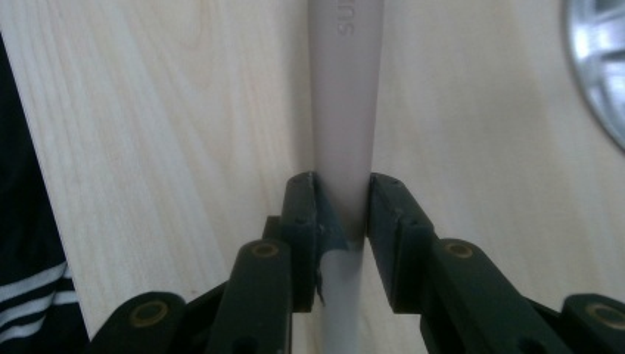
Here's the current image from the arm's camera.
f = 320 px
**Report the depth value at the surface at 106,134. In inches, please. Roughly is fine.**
The surface at 106,134 lies at roughly 5 in from the camera.

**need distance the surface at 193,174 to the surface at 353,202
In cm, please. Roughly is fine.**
The straight-line distance between the surface at 193,174 and the surface at 353,202 is 6 cm.

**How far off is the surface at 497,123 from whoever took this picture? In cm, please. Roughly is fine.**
The surface at 497,123 is at a depth of 13 cm.

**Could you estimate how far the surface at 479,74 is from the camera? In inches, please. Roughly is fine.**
Measured from the camera, the surface at 479,74 is 5 in away.

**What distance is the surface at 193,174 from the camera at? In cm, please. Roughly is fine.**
The surface at 193,174 lies at roughly 12 cm from the camera.

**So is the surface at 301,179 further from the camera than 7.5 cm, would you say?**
Yes.

